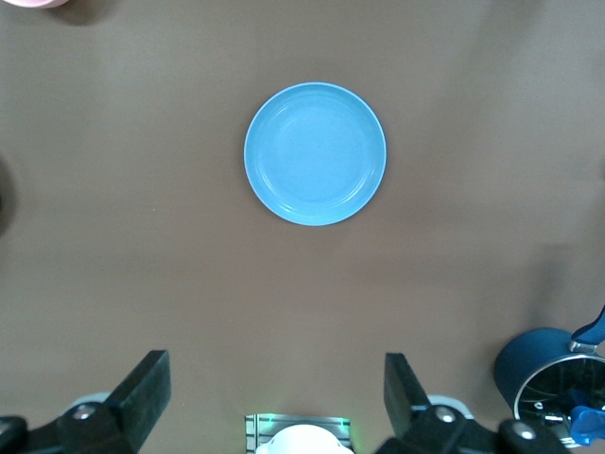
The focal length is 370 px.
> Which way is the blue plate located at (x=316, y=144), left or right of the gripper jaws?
Right
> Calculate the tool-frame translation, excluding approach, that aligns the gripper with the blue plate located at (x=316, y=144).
Right: 0.031 metres, up: 0.138 metres
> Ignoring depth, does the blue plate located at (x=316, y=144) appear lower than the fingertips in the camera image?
No
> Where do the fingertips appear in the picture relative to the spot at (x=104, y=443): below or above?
Above
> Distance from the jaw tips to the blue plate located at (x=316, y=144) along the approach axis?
Approx. 0.381 metres
